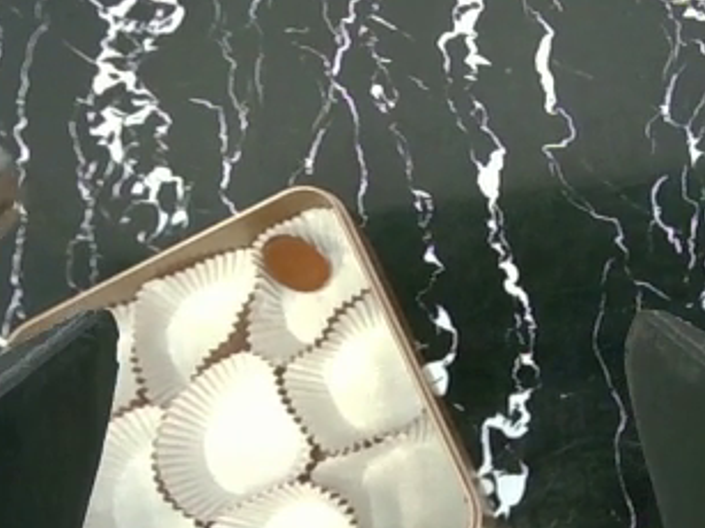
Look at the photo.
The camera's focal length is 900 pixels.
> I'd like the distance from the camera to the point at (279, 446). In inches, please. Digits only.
16
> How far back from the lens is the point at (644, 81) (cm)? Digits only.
46
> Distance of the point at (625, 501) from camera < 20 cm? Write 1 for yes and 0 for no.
0
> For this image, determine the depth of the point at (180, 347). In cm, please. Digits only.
44
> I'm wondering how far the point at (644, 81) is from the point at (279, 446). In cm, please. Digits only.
26
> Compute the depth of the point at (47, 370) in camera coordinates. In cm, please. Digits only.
12
